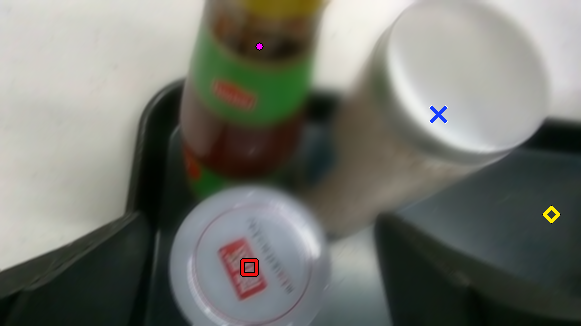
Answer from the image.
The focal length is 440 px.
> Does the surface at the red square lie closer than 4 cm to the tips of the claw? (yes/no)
yes
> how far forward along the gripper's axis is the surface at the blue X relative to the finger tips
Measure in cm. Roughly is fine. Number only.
2
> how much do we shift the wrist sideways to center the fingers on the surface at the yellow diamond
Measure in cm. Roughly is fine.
20 to the right
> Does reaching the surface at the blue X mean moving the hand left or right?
right
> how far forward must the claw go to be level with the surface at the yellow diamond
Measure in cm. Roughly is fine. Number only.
9
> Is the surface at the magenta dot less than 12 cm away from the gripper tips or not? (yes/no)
yes
